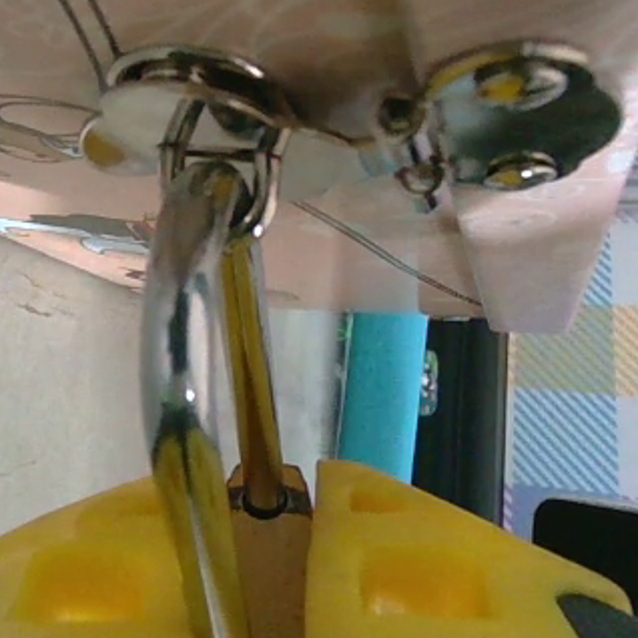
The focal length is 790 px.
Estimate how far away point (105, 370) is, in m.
0.158
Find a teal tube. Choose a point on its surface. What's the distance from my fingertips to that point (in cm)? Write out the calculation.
Where the fingertips would meet: at (252, 511), depth ~ 9.3 cm
Teal tube: at (388, 342), depth ~ 35.0 cm
Forward = object depth - fingertip depth = 35.0 - 9.3 = 25.7 cm
Right of the fingertips ~ 6.3 cm
Down from the fingertips ~ 2.2 cm
Straight-line distance = sqrt(forward**2 + right**2 + down**2) = sqrt(25.7**2 + 6.3**2 + 2.2**2) = 26.6 cm
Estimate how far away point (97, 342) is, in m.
0.155
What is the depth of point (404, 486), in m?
0.082
